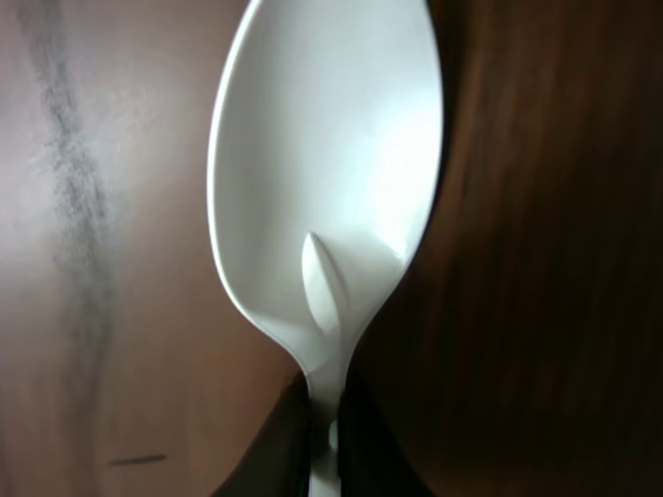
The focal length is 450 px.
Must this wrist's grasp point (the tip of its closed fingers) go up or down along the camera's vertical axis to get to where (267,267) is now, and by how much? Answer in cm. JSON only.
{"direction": "up", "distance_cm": 3.0}

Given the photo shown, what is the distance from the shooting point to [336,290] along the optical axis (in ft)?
0.28

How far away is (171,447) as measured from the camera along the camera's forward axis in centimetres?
10.0

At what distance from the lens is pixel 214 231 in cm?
8.1

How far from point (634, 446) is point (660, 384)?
1.7 cm

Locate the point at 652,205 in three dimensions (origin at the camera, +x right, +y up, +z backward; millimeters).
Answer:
(59, 8, -83)

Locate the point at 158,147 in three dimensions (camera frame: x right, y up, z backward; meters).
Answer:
(-0.030, 0.017, -0.076)

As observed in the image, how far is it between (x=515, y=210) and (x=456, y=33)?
32mm

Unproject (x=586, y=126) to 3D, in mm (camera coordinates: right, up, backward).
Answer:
(44, 21, -77)

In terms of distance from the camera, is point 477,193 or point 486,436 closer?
point 477,193

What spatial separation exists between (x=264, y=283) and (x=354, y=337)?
0.02 meters

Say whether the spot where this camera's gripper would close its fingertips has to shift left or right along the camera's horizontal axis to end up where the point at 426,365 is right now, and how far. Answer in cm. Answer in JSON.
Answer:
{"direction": "right", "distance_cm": 2.3}

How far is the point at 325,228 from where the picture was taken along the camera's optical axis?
8.2 centimetres

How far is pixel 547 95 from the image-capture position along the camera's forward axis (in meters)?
0.08

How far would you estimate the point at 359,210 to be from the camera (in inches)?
3.19

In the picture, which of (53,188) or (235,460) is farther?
(235,460)

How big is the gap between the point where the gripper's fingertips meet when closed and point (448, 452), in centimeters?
3.4

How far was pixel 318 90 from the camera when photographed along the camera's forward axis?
74mm

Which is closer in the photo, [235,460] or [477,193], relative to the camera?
[477,193]

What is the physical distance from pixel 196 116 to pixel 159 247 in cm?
2.5

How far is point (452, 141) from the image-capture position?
0.256ft

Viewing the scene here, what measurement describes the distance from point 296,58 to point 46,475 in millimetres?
109

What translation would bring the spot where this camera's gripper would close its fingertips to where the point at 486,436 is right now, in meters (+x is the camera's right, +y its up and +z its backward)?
(0.039, -0.009, -0.006)

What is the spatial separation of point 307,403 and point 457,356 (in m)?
0.03

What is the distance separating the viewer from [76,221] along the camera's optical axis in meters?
0.08
